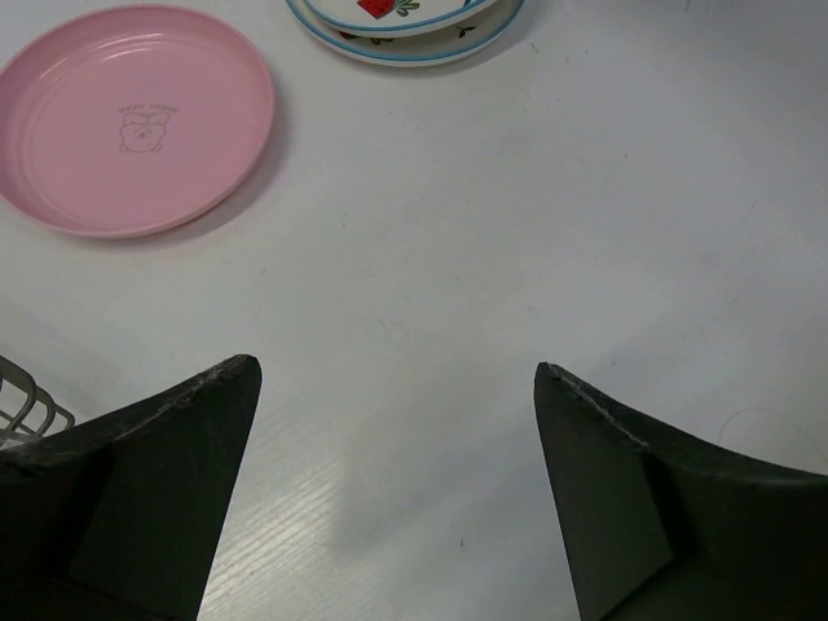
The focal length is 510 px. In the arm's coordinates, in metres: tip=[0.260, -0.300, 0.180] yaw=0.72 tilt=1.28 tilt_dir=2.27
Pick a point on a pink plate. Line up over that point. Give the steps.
Pink plate: pixel (130, 118)
Going straight down, the gripper lands at: (388, 451)
Error right in the image: about -0.196 m
Error up in the image: about 0.234 m
Image right, in the arm's axes = (cos(yaw), sin(yaw)) = (cos(0.72), sin(0.72)) = (0.752, 0.659)
Image up, in the arm's axes = (-sin(yaw), cos(yaw)) = (-0.659, 0.752)
Move = error right * image right + error up * image up = -0.196 * (0.752, 0.659) + 0.234 * (-0.659, 0.752) = (-0.302, 0.047) m
New position = tip + move = (0.260, -0.300) + (-0.302, 0.047) = (-0.042, -0.253) m
Length of the move = sqrt((-0.302)^2 + 0.047^2) = 0.306 m
Already lined up (within 0.02 m)? 0.306 >= 0.02, so no
